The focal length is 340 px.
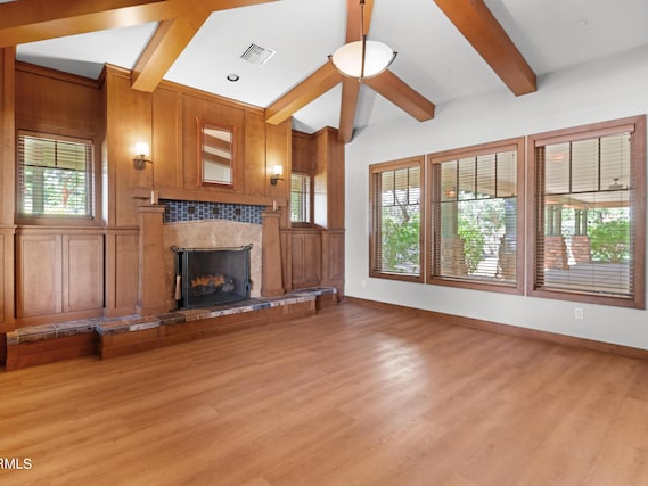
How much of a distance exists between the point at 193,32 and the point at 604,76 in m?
4.39

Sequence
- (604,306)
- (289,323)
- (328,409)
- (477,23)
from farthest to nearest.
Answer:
1. (289,323)
2. (604,306)
3. (477,23)
4. (328,409)

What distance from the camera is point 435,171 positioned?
17.6 feet

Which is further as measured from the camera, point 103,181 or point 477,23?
point 103,181

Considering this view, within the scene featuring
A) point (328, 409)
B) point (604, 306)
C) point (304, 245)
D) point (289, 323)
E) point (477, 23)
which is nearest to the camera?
point (328, 409)

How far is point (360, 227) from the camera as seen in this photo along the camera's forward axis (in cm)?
636

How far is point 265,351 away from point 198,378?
878 millimetres

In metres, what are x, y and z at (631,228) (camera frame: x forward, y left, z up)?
(3.76, -3.27, 0.16)

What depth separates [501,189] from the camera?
15.4ft

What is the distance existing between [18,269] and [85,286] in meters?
0.65

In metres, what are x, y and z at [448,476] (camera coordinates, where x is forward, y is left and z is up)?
(1.87, -0.66, -1.26)

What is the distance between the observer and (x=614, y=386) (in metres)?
3.00

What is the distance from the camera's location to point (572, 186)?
4.15 m

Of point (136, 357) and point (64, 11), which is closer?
point (64, 11)

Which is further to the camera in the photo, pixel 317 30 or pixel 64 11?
pixel 317 30

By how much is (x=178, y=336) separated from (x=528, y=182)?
4.72m

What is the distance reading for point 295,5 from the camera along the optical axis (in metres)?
3.31

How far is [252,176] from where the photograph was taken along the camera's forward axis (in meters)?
5.29

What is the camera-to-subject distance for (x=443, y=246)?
531cm

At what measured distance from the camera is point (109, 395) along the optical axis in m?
2.71

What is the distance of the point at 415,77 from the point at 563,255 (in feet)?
9.62

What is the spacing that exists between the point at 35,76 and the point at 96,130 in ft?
2.50

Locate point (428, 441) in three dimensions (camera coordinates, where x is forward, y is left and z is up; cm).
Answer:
(218, -65, -124)
